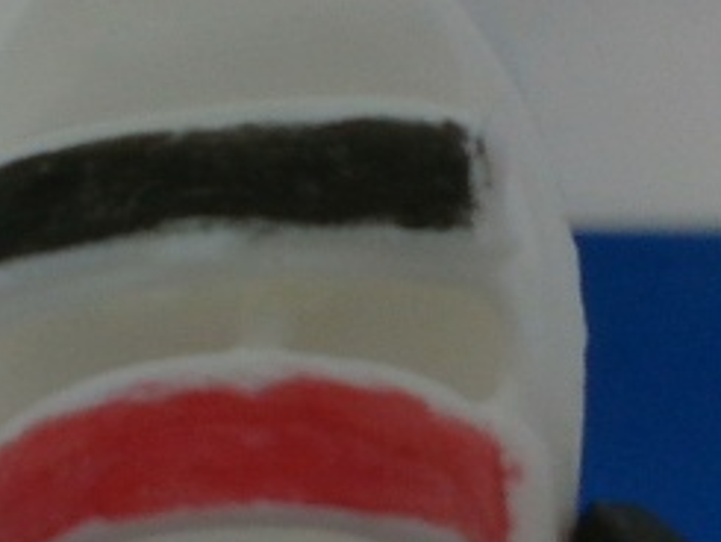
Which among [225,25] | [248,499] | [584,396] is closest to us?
[248,499]

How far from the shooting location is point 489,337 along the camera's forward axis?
10.3 cm

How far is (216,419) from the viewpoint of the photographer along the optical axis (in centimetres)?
9.0

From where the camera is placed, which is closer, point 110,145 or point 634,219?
point 110,145

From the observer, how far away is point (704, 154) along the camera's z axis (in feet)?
0.649

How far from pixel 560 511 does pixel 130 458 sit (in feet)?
0.325

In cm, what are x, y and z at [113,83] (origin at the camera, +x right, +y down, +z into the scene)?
(-2.0, -1.5, 10.8)

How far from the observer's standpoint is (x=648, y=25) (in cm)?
19.6

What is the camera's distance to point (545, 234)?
0.189 m

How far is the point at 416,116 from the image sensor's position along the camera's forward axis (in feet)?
0.322

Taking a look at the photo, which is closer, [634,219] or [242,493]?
[242,493]

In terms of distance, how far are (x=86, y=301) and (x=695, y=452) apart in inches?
4.83

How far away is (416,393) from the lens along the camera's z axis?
0.095 m

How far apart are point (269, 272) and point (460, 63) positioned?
0.328 ft

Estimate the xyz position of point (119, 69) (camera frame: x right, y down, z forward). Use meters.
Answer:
(-0.020, -0.017, 0.108)

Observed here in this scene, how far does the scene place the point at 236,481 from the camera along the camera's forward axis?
0.089 meters

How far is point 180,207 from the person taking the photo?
9.4 cm

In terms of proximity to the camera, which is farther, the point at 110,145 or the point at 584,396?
the point at 584,396

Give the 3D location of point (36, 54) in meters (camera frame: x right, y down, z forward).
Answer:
(-0.028, -0.019, 0.113)

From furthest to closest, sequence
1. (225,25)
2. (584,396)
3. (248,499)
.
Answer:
(584,396) > (225,25) > (248,499)

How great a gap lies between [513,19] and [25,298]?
0.111m
